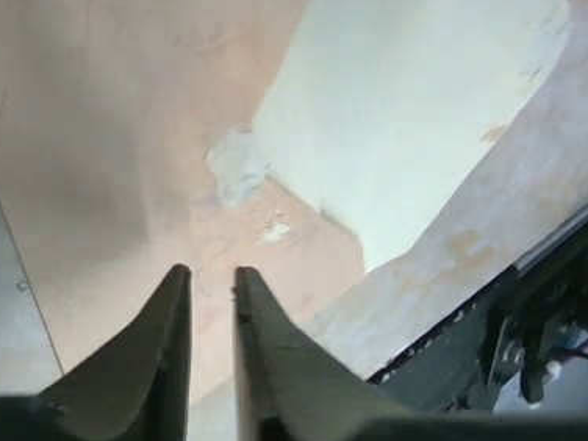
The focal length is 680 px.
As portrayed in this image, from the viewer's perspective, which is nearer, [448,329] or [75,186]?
[75,186]

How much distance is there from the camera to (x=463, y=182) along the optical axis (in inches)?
10.85

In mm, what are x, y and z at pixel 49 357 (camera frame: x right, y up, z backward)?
(-59, -33, -157)

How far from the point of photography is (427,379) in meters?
0.341

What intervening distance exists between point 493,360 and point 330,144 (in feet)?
0.732

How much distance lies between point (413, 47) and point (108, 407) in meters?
0.160

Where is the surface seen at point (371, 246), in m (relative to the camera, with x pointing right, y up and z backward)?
(0.026, -0.009, -0.244)

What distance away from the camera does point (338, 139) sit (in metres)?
0.200

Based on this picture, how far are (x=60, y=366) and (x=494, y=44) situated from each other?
17.9cm

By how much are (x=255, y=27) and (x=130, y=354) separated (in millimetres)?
90

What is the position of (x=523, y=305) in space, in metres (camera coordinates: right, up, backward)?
(0.117, -0.044, -0.368)

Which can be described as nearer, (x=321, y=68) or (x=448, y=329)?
(x=321, y=68)

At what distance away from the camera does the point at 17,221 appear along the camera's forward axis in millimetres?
133

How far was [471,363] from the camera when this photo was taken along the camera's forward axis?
0.374m

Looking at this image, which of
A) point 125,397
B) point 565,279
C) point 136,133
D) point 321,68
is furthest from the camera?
point 565,279

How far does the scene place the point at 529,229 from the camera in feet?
1.160

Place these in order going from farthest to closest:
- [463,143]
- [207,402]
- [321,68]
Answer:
1. [463,143]
2. [207,402]
3. [321,68]

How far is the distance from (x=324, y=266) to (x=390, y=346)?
8.8cm

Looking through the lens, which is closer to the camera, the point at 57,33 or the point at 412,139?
the point at 57,33

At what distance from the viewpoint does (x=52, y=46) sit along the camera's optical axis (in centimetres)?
12.2

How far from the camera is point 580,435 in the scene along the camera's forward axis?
3.6 centimetres

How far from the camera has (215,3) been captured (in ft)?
0.476

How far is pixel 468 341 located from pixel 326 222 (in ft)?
0.569
